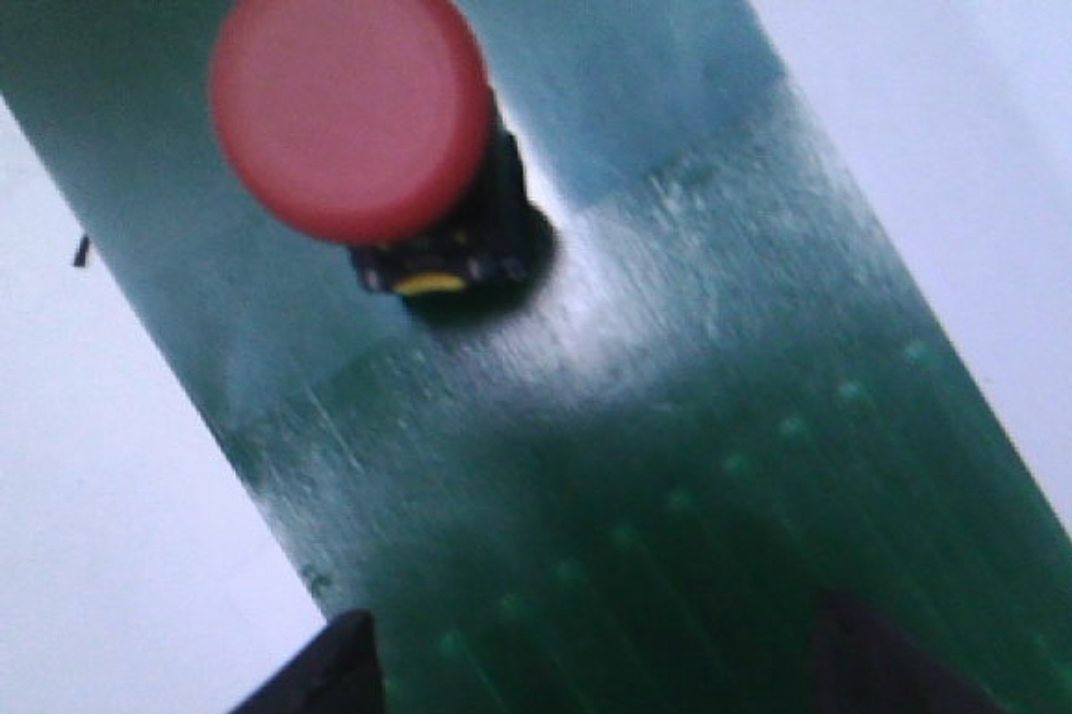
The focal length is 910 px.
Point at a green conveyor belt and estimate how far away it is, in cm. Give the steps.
Pixel: (590, 490)
Edges: (308, 582), (881, 232)
Size in the image = sqrt((881 - 308)**2 + (582 - 232)**2) = 671 px
True size ~ 14.2 cm
Depth = focal length * true size / size in the image = 910 * 14.2 / 671 = 19.3 cm
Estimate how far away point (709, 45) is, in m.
0.192
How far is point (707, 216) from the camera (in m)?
0.193
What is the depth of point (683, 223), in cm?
19.3
